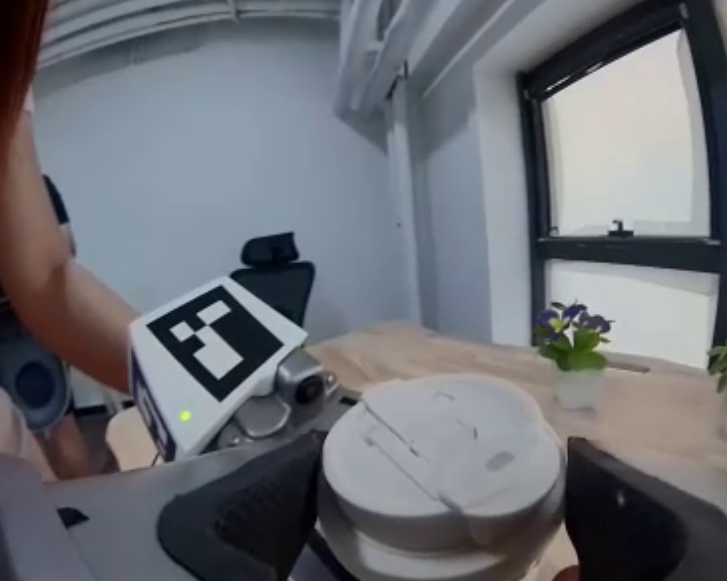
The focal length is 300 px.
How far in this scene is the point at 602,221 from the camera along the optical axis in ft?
3.153

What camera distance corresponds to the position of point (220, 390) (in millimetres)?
131

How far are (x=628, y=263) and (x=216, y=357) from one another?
1252mm

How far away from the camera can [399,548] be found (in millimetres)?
65

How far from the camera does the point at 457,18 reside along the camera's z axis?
3.539 ft

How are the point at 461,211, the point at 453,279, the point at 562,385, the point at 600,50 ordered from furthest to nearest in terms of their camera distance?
the point at 453,279 > the point at 461,211 > the point at 600,50 > the point at 562,385

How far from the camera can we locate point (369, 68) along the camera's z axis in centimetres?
162.0

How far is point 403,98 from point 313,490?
2095mm

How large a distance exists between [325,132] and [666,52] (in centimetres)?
203.6

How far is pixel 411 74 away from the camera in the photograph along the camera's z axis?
164.6 cm

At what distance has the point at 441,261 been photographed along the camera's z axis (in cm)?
188.9

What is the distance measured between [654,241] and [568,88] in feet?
2.516

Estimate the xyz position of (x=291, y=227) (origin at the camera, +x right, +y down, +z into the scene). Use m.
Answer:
(-0.513, -0.439, 2.145)

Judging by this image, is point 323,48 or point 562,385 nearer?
point 562,385

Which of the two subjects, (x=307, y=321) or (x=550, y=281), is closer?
(x=550, y=281)

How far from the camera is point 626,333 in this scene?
887 mm

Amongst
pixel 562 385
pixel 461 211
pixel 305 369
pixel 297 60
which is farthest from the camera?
pixel 297 60

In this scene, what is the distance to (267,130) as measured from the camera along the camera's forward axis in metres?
2.028

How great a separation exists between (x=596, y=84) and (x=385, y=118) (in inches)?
61.78

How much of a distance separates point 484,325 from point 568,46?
1.357 meters

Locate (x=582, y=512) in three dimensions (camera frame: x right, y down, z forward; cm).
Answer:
(5.8, 6.4, 5.7)

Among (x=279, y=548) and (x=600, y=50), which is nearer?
(x=279, y=548)

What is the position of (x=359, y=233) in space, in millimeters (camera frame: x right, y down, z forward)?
(-35, -415, 2211)
